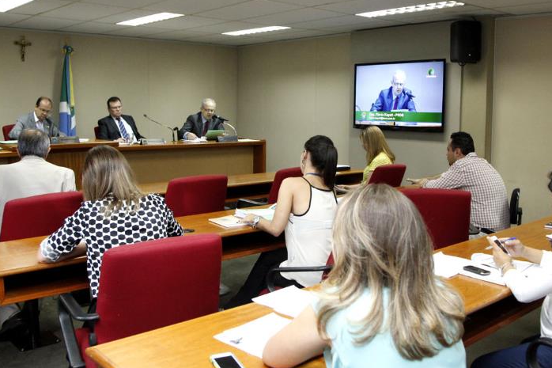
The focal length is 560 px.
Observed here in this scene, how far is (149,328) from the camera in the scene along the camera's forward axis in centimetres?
220

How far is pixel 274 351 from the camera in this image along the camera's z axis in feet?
4.95

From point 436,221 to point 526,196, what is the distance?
3758 mm

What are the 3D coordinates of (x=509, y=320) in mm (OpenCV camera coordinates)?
(1048, 614, 2476)

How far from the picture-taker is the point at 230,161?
702cm

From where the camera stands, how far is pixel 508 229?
136 inches

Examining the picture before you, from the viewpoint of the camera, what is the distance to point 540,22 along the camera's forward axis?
635cm

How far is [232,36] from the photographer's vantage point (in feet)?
29.6

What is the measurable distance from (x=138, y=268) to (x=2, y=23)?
7131 mm

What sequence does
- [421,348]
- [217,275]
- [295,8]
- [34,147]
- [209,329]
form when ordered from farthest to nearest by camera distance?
1. [295,8]
2. [34,147]
3. [217,275]
4. [209,329]
5. [421,348]

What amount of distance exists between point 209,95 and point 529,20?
5.80m

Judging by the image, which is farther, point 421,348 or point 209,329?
point 209,329

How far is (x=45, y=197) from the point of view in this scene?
10.7 feet

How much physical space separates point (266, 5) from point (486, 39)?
2691mm

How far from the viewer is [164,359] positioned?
1.61m

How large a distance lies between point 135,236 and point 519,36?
571 centimetres

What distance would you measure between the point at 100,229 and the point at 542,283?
1.77m

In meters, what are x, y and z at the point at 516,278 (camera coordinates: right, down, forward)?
(0.92, 0.36, 2.10)

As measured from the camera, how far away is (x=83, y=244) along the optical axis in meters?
2.57

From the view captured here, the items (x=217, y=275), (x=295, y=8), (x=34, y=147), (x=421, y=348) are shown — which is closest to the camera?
(x=421, y=348)

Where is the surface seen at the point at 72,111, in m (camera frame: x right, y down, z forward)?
(-3.14, -1.11, 8.78)

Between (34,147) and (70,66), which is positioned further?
(70,66)

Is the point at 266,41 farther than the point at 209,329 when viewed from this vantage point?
Yes
